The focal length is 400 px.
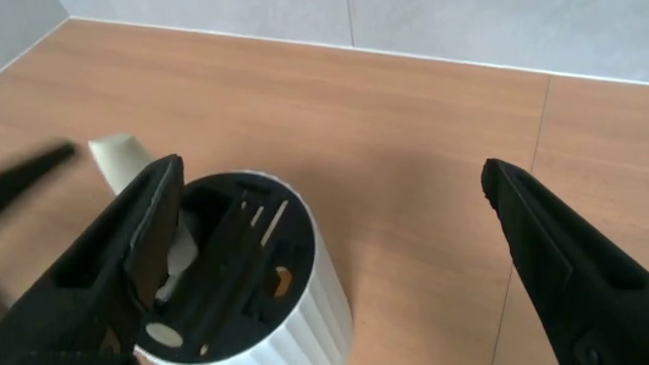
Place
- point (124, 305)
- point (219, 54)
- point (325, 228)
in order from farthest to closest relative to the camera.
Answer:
point (219, 54)
point (325, 228)
point (124, 305)

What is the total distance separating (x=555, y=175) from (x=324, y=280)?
0.390 metres

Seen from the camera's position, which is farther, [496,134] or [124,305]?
[496,134]

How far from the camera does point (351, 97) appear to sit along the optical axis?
0.669 meters

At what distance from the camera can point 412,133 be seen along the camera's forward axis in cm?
61.0

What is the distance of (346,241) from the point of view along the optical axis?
51.4 cm

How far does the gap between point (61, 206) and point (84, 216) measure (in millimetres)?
59

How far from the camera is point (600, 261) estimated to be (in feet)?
0.308

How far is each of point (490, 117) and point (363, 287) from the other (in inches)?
12.54

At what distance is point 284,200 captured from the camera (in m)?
0.308

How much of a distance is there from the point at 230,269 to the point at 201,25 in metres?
0.686

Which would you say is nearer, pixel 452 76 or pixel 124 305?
pixel 124 305

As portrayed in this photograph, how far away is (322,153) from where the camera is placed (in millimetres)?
621

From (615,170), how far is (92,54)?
1.037m

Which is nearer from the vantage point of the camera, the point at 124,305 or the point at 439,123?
the point at 124,305

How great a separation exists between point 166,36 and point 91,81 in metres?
0.199

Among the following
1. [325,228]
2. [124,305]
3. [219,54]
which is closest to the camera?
[124,305]

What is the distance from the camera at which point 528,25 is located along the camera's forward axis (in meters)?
0.563

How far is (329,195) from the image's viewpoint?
1.852 ft

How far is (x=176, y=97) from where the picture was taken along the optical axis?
0.775 meters

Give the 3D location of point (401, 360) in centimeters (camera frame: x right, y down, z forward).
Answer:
(7.9, 18.6, 41.9)

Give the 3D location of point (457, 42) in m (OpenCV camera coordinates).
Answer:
(0.204, -0.217, 0.621)

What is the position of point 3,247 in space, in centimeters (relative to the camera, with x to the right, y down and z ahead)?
(-50.7, 10.2, 60.2)
